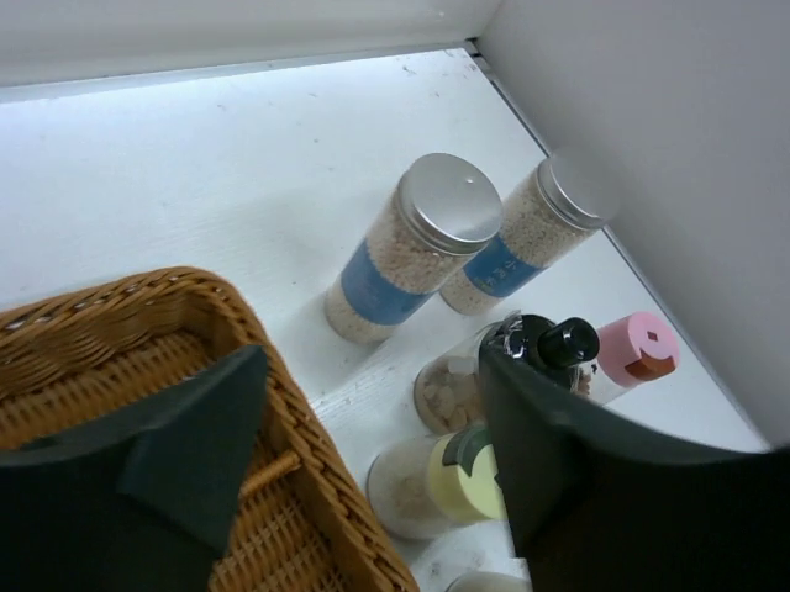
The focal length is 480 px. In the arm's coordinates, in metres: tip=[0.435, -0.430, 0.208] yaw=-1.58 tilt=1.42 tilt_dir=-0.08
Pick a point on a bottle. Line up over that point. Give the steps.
Bottle: pixel (640, 348)
Where the gripper would land: (281, 449)
Error right in the picture ≈ 0.220 m
Error up in the picture ≈ 0.072 m
Picture right, in the arm's axes = (cos(yaw), sin(yaw)) = (cos(-1.58), sin(-1.58)) = (-0.009, -1.000)
Picture up, in the arm's axes = (-sin(yaw), cos(yaw)) = (1.000, -0.009)
Move = error right × picture right + error up × picture up = 0.220 × (-0.009, -1.000) + 0.072 × (1.000, -0.009) = (0.070, -0.221) m
New position = tip + move = (0.435, -0.430) + (0.070, -0.221) = (0.505, -0.651) m
Distance to move = √(0.070² + (-0.221)²) = 0.232 m
Already lined up (within 0.02 m)? 0.232 ≥ 0.02, so no
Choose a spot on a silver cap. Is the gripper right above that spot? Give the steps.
Silver cap: pixel (448, 202)
Where the gripper would land: (281, 449)
Error right in the picture ≈ 0.054 m
Error up in the picture ≈ 0.109 m
Picture right, in the arm's axes = (cos(yaw), sin(yaw)) = (cos(-1.58), sin(-1.58)) = (-0.009, -1.000)
Picture up, in the arm's axes = (-sin(yaw), cos(yaw)) = (1.000, -0.009)
Move = error right × picture right + error up × picture up = 0.054 × (-0.009, -1.000) + 0.109 × (1.000, -0.009) = (0.109, -0.055) m
New position = tip + move = (0.435, -0.430) + (0.109, -0.055) = (0.544, -0.485) m
Distance to move = √(0.109² + (-0.055)²) = 0.122 m
Lined up (within 0.02 m)? 0.122 ≥ 0.02, so no
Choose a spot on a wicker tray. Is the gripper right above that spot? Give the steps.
Wicker tray: pixel (87, 352)
Where the gripper would land: (281, 449)
Error right in the picture ≈ -0.109 m
Error up in the picture ≈ 0.049 m
Picture right, in the arm's axes = (cos(yaw), sin(yaw)) = (cos(-1.58), sin(-1.58)) = (-0.009, -1.000)
Picture up, in the arm's axes = (-sin(yaw), cos(yaw)) = (1.000, -0.009)
Move = error right × picture right + error up × picture up = -0.109 × (-0.009, -1.000) + 0.049 × (1.000, -0.009) = (0.050, 0.109) m
New position = tip + move = (0.435, -0.430) + (0.050, 0.109) = (0.485, -0.321) m
Distance to move = √(0.050² + 0.109²) = 0.120 m
Lined up (within 0.02 m)? 0.120 ≥ 0.02, so no
